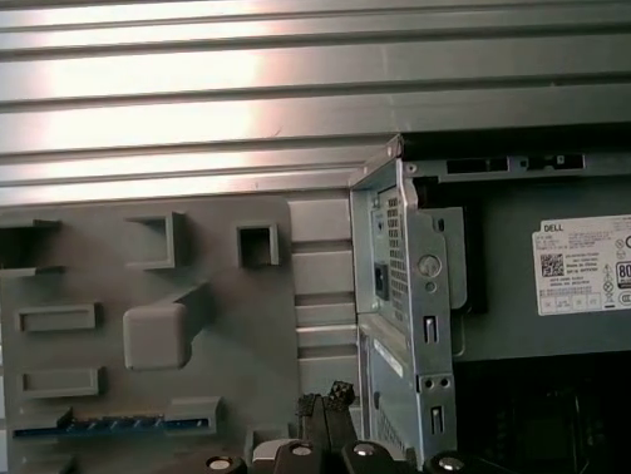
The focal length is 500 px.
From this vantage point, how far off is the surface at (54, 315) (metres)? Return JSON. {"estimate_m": 0.349}
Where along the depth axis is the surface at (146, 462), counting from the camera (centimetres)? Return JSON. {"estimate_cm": 36.2}
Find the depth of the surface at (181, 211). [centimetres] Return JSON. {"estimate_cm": 36.8}
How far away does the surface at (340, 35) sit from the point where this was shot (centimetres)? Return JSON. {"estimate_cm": 38.1}
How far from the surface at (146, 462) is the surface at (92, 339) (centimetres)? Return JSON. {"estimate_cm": 9.8}
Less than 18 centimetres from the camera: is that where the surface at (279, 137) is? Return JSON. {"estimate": false}
